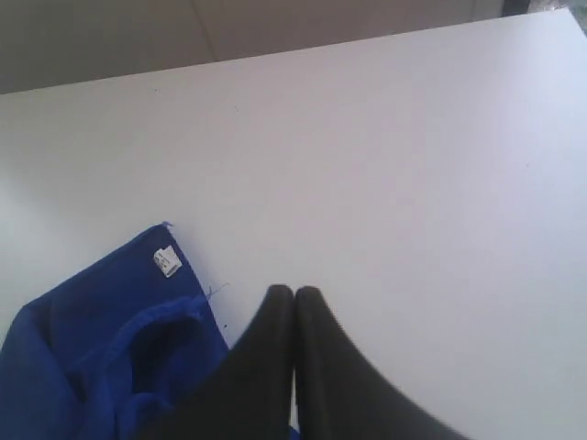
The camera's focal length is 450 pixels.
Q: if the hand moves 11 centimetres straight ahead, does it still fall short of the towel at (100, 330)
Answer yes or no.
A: yes
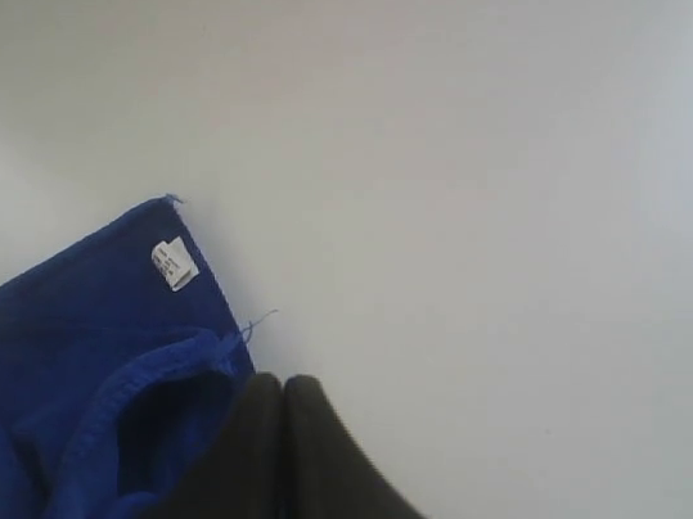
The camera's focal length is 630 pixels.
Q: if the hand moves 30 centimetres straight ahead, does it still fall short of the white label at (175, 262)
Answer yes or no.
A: no
